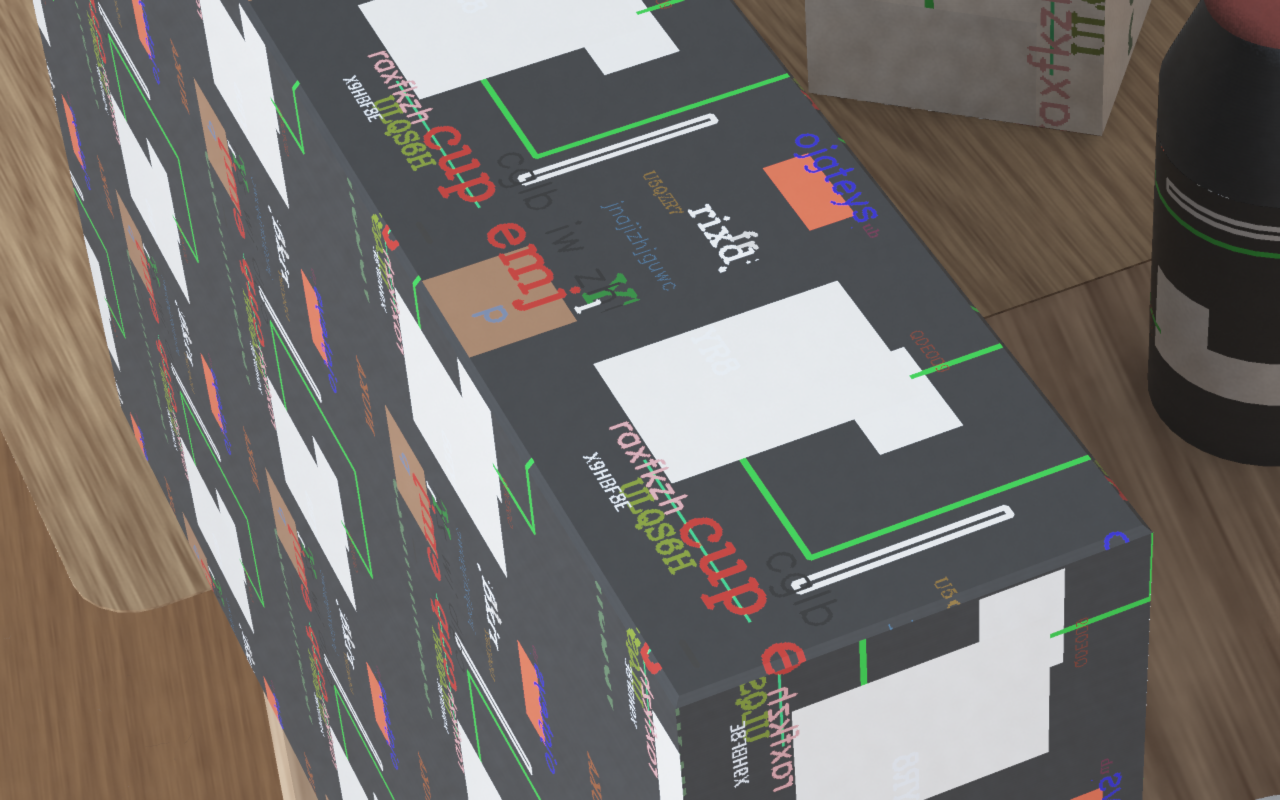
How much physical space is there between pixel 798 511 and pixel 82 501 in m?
0.312

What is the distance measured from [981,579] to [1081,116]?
364 mm

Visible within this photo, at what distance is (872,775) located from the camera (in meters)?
0.391

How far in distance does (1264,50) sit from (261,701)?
50.11 inches

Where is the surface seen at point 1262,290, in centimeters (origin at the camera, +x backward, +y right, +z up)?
(-63.8, 10.6, 1.9)

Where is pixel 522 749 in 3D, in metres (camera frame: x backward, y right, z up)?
(-0.449, -0.014, -0.042)

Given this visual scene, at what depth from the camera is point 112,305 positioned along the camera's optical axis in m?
0.660

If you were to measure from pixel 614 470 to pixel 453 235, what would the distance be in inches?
1.74

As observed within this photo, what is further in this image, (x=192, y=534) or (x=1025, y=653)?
(x=192, y=534)

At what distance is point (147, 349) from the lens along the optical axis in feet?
2.090

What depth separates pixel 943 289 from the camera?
1.357ft

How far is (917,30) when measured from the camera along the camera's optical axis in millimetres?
731

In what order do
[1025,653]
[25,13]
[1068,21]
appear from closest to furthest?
[1025,653] → [1068,21] → [25,13]

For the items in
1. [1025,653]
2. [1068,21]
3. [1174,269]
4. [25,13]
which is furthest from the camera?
[25,13]

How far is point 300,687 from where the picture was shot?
1.964 ft

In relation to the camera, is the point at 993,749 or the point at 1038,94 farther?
the point at 1038,94

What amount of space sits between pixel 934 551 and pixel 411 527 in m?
0.103

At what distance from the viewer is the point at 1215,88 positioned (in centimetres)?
62.0

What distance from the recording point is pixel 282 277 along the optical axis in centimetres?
49.6

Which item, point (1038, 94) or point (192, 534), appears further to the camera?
point (1038, 94)

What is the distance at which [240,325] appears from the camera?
21.26 inches

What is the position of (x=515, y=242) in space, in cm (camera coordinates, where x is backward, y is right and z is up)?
(-42.4, -1.4, 1.8)

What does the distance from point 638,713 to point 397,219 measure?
0.241 feet
